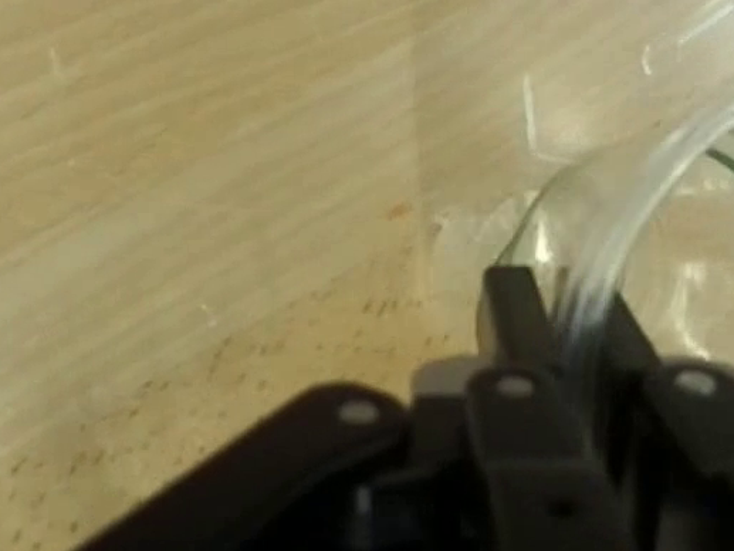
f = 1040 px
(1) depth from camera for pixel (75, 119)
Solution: 227 mm.
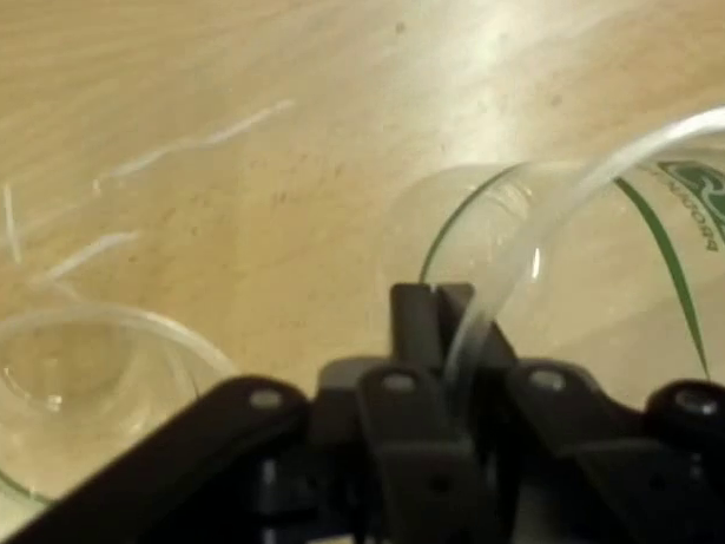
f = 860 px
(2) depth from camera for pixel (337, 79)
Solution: 307 mm.
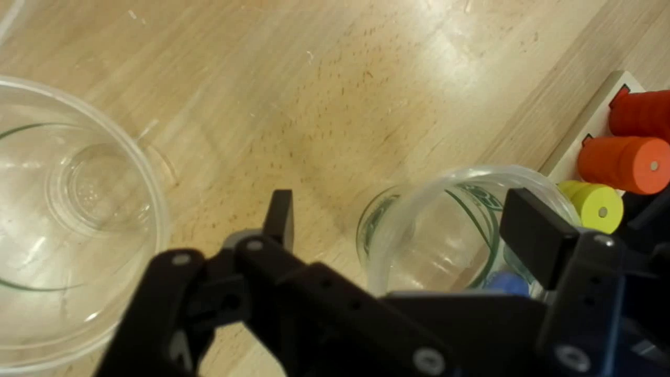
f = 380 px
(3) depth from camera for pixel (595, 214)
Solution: 252 mm.
